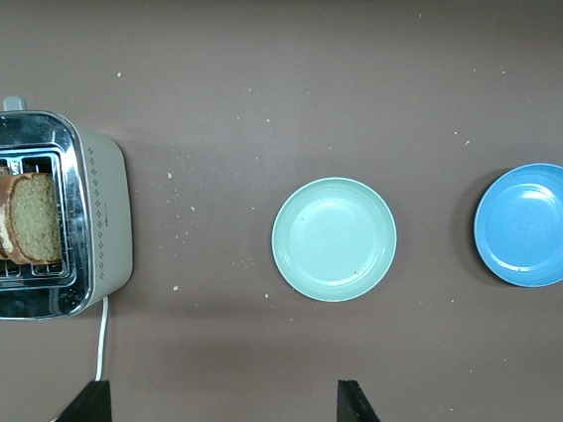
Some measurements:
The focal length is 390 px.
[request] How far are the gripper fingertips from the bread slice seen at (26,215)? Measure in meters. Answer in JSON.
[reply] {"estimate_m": 0.367}
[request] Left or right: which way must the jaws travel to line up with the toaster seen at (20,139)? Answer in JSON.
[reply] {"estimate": "left"}
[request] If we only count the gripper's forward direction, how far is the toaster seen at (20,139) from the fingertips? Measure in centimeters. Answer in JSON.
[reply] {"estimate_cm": 29.0}
